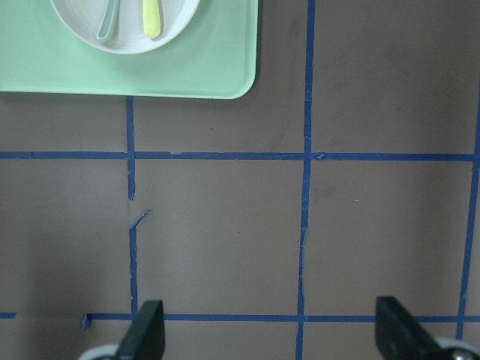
(1) What distance along the pointing axis separates the jaws from the spoon at <107, 28> (cm)? Just the number.
Solution: 32.1
(2) Gripper vs the spoon at <107, 28> in the camera picture: move up or move down to point straight at it?
Solution: up
(3) Where is the spoon at <107, 28> left-right relative to the gripper fingers, and how far (cm)?
Solution: 19.2 left
